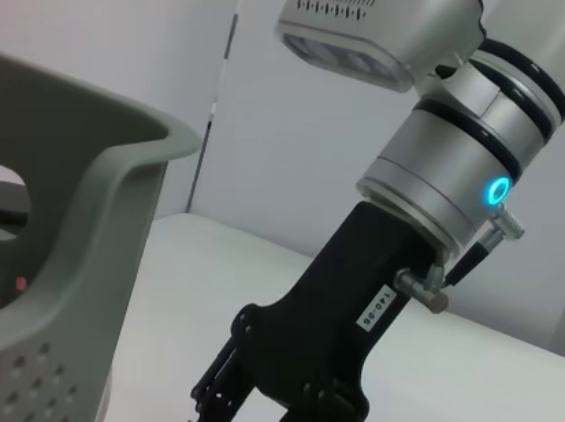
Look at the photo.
the camera and point 11,329 less than 4 inches apart? (Y/N)
N
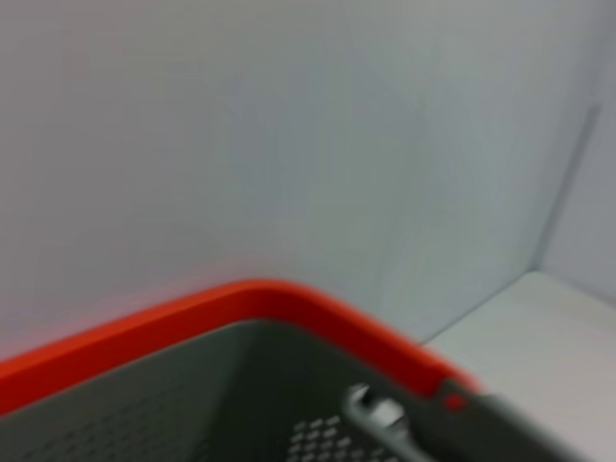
the camera and point 593,61 less than 47 inches apart? (Y/N)
Y
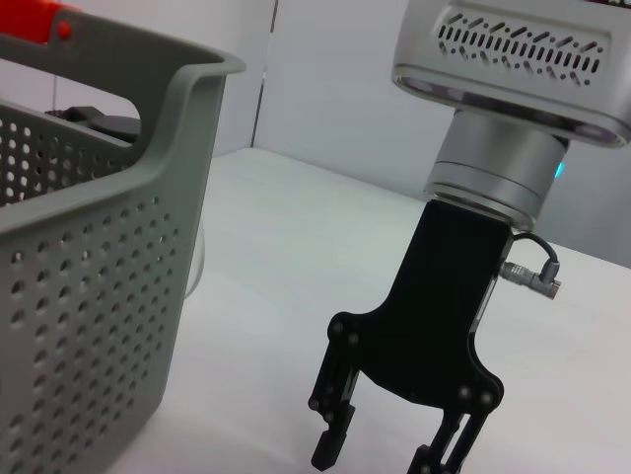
the camera and point 137,229 less than 5 inches apart? (Y/N)
N
